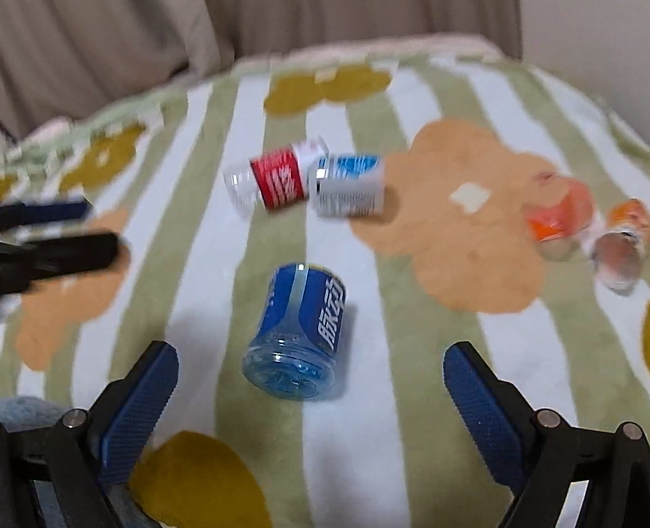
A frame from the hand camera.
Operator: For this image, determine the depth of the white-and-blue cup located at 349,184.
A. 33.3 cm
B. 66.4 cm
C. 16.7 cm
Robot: A
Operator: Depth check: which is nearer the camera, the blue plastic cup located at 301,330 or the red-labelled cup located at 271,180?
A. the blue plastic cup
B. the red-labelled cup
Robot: A
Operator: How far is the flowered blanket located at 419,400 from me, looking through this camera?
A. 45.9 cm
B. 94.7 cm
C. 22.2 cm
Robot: C
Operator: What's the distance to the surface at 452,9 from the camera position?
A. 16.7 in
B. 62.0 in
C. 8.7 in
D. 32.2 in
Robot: D
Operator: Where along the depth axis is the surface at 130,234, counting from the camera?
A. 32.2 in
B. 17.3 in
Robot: B
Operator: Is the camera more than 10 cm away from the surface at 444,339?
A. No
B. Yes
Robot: B
